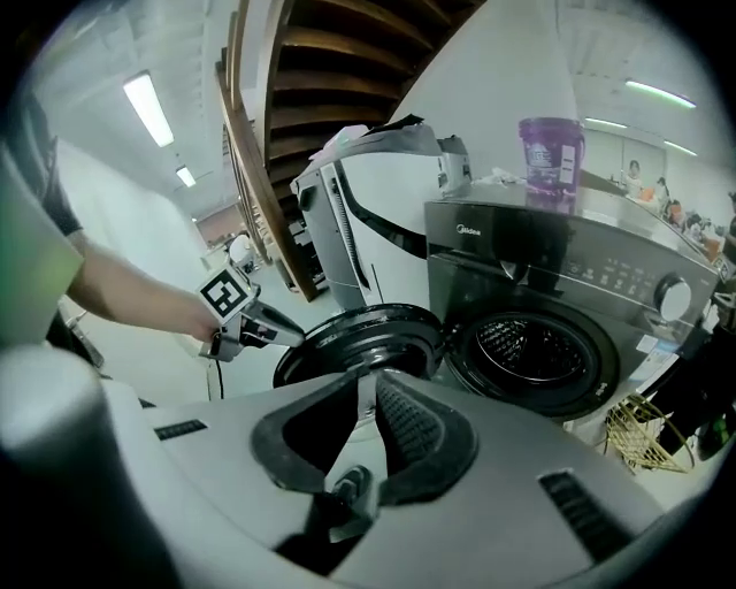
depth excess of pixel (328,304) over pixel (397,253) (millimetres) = 882
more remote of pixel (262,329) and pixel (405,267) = pixel (405,267)
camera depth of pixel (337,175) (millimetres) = 566
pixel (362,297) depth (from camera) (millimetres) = 891
